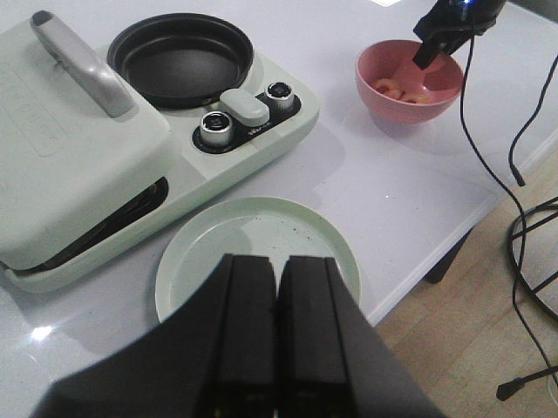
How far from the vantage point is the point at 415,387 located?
0.230 ft

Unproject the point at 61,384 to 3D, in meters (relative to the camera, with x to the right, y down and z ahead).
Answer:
(-0.032, 0.029, 0.063)

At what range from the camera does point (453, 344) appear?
1.22m

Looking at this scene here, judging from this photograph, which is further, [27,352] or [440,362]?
[440,362]

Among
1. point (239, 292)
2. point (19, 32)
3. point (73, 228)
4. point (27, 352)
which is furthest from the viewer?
point (19, 32)

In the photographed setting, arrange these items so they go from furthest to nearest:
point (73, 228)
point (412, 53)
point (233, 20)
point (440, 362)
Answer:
1. point (440, 362)
2. point (233, 20)
3. point (412, 53)
4. point (73, 228)

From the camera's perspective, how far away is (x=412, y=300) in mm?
1297

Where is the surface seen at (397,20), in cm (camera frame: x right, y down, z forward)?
(19.6, -28.3, 71.9)

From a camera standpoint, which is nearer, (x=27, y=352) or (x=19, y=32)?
(x=27, y=352)

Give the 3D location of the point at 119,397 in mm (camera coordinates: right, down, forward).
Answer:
(-23, 29, 61)

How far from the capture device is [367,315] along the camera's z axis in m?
0.39

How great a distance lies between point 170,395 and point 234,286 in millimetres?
37

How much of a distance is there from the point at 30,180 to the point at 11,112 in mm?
84

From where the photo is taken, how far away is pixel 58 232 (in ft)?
1.06

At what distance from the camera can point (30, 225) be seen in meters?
0.31

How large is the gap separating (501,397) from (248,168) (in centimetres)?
107.9

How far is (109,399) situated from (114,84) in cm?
32.2

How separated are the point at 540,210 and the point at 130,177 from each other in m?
1.56

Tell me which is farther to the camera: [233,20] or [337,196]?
[233,20]

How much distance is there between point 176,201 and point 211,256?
65 millimetres

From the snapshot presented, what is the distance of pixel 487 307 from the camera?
1.29 meters

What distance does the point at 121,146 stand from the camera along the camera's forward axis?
34.1cm

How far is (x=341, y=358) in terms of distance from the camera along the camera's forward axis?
75 mm
